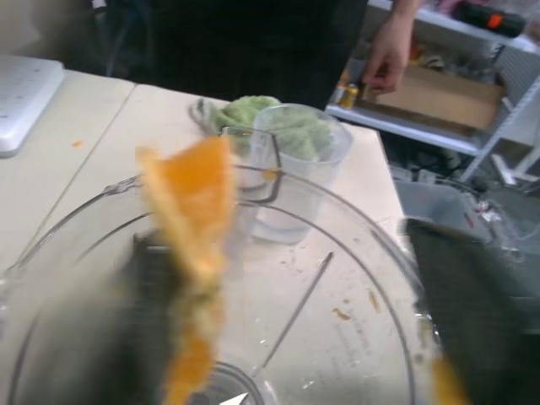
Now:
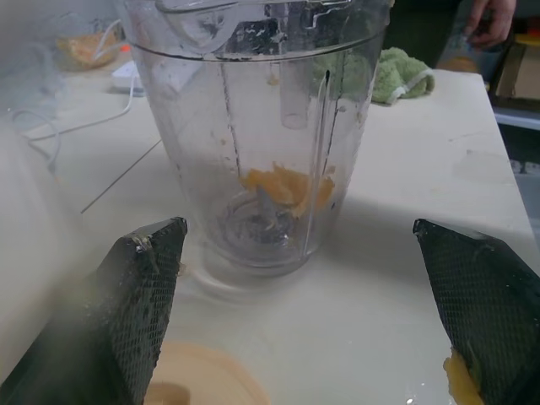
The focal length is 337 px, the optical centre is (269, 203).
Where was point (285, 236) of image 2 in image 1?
out of view
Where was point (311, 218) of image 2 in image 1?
out of view
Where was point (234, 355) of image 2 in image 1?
out of view
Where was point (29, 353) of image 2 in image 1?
on the gripper
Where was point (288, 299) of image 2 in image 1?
out of view
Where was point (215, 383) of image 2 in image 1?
out of view
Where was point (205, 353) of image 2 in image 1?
out of view
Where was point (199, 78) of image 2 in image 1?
out of view
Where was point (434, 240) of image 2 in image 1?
on the gripper
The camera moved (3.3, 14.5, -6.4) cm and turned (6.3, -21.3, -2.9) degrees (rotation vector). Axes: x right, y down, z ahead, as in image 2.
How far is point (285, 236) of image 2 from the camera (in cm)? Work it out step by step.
Match in image 1: out of view, so can't triangulate
Depth by eye ≈ 20.3 cm
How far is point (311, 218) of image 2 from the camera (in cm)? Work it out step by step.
Match in image 1: out of view, so can't triangulate
Depth by eye ≈ 20.5 cm
